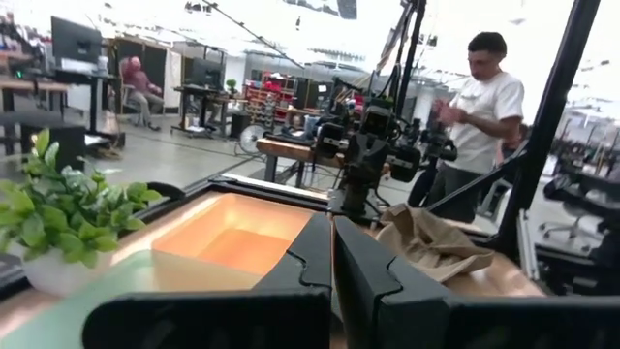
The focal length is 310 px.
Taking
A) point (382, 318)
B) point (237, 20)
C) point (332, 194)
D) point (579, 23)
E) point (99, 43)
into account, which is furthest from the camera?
point (237, 20)

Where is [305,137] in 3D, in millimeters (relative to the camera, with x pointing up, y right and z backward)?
(277, -46, -2177)

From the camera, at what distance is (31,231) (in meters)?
0.296

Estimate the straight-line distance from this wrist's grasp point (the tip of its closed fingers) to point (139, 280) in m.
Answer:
0.340

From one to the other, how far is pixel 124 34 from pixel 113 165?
2692mm

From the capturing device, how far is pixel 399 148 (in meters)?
0.594

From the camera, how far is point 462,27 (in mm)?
4189

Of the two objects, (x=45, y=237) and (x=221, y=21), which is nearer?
(x=45, y=237)

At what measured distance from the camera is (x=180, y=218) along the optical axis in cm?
62.4

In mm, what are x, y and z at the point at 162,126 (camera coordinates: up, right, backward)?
(831, -2459, -5118)

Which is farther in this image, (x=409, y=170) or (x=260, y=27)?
(x=260, y=27)

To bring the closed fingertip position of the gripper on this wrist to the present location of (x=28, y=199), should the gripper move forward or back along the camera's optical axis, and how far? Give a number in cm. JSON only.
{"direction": "forward", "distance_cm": 18.9}

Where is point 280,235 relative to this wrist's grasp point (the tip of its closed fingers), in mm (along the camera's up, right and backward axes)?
(-93, -72, -502)

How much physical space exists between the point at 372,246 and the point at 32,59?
400.9 centimetres

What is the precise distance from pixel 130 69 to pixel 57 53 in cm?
167.9

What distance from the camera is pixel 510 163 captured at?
2.298ft

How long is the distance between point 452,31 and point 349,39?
144.3cm

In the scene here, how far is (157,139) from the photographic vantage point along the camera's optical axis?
491.1 centimetres

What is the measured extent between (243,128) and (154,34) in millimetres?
2026

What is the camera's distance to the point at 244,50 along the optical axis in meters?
4.969

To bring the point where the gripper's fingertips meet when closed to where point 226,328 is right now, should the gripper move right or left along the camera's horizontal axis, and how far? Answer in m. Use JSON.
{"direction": "left", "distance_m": 0.020}

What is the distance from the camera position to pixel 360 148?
0.576m

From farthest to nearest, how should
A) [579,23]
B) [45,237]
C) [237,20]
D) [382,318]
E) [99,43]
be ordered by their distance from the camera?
[237,20] > [99,43] > [579,23] > [45,237] > [382,318]

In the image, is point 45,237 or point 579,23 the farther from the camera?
point 579,23

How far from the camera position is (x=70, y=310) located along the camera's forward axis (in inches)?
11.16

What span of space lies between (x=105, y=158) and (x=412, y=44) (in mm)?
3528

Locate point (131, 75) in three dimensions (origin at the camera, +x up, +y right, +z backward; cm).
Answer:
(155.7, -276.3, -474.6)
